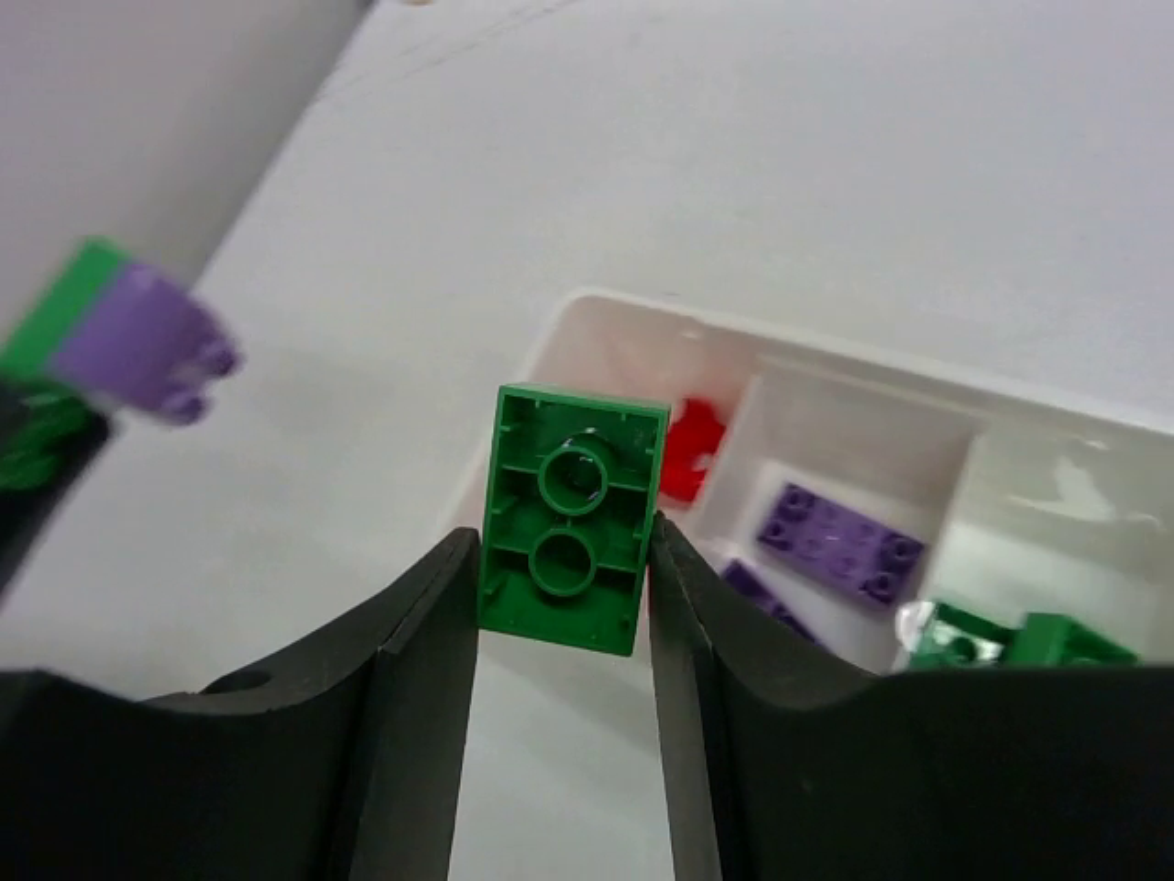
The green lego near 576,457 measures 3.1 cm across.
The real-world width of the purple lego near 850,551 is close to 3.3 cm.
The range from the camera to the purple lego near 850,551 is 29.6 cm.
The z-distance from the camera to the white tray is 27.7 cm.
The purple lego near 850,551 and the white tray near 1037,494 sit about 7.3 cm from each other.
